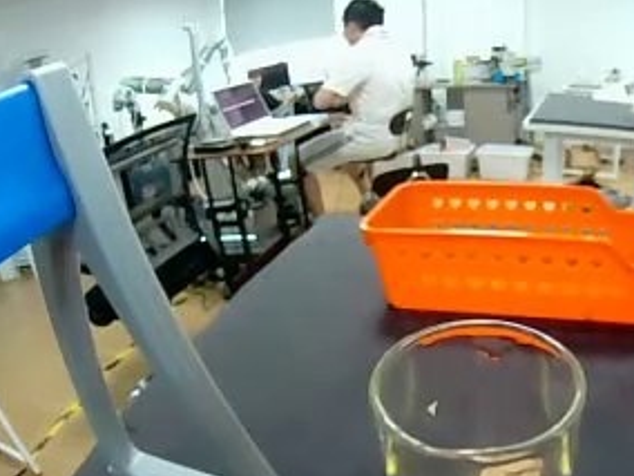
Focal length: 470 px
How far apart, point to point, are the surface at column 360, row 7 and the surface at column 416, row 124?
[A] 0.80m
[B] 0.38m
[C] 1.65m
C
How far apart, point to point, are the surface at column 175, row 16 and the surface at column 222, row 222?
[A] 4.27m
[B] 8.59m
A
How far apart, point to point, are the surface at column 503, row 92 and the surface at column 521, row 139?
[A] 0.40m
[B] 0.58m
B
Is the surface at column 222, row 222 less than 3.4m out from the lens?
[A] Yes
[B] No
A
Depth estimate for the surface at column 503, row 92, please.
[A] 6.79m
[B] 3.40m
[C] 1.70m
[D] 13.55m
B
